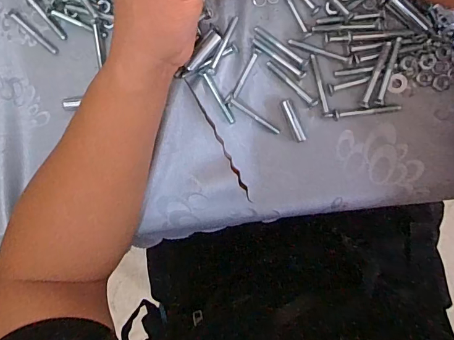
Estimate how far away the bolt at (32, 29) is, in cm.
36.3
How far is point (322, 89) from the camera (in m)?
0.339
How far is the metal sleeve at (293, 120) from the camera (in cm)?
34.5
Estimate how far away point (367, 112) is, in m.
0.337
